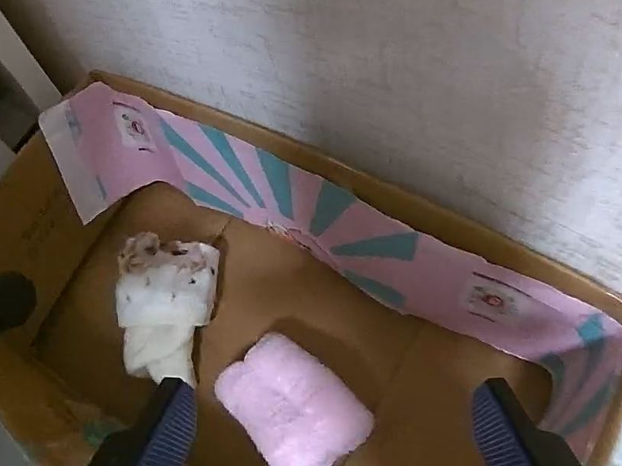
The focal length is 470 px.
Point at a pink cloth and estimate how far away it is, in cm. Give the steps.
Location: (298, 411)
Opposite edges: (253, 440), (332, 372)
Span in pixels = sqrt((332 - 253)**2 + (440 - 372)**2) = 104 px
Actual span ~ 5.5 cm
Depth = focal length * actual span / span in pixels = 470 * 5.5 / 104 = 24.9 cm
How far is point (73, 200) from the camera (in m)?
0.26
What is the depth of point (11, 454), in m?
0.26
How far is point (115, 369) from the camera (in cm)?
28.0
